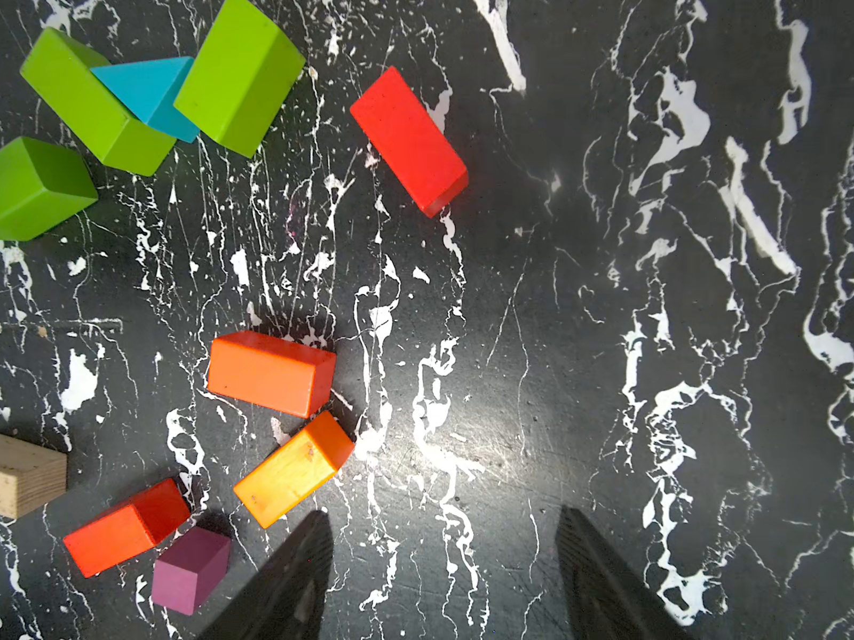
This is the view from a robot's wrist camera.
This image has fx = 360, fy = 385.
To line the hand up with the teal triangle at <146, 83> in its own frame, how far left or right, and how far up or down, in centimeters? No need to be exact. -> Left: 16 cm, then up: 11 cm.
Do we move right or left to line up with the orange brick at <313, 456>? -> Left.
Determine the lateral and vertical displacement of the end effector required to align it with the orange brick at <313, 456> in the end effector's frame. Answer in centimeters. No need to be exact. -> Left: 8 cm, then down: 6 cm.
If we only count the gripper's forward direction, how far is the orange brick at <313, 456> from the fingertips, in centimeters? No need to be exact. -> Approximately 8 cm.
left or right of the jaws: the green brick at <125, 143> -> Left.
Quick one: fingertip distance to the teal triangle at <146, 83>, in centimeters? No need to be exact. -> Approximately 24 cm.
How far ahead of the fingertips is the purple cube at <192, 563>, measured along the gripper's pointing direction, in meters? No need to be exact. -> Approximately 0.07 m.
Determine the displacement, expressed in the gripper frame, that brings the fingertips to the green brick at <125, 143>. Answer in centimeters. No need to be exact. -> Left: 18 cm, then up: 8 cm, then forward: 15 cm.
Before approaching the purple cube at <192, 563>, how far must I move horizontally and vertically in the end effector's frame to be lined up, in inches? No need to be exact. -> Left: 6 in, then down: 5 in.
